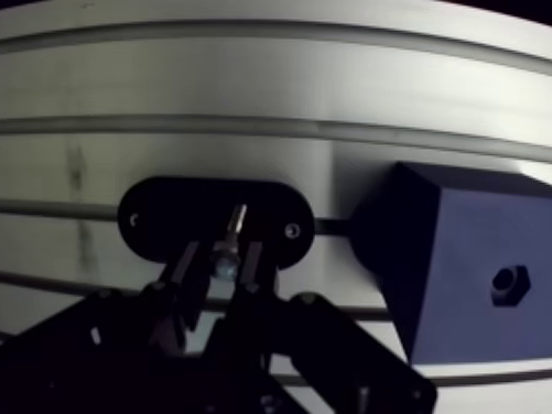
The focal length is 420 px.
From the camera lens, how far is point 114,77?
207mm

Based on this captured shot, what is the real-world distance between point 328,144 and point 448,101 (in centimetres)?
6.7

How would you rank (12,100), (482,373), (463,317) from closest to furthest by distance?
1. (463,317)
2. (12,100)
3. (482,373)

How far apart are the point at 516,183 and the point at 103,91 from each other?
21.2 cm

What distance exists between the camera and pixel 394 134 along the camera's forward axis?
210 millimetres

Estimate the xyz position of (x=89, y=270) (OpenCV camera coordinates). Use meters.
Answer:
(-0.112, 0.037, 0.234)

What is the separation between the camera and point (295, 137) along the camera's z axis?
20.9 cm

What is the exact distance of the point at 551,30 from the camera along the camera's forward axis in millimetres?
183

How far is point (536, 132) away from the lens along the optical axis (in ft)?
0.647

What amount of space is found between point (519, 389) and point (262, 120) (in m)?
0.246

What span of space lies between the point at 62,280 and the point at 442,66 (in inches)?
10.00

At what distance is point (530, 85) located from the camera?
19.2 cm

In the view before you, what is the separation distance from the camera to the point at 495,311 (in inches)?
5.91

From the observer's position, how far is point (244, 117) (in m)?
0.213

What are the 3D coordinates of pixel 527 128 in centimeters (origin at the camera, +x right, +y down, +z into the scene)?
(13.6, -4.4, 19.7)

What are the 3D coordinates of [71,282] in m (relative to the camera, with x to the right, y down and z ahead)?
(-0.131, 0.047, 0.243)

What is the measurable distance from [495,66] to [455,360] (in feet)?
0.488

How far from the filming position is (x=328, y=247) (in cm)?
22.2

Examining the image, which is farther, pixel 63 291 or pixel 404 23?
pixel 63 291

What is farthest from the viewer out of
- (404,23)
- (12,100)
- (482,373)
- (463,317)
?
(482,373)

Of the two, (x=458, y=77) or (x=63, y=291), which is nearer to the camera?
(x=458, y=77)

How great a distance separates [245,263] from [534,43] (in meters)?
0.190
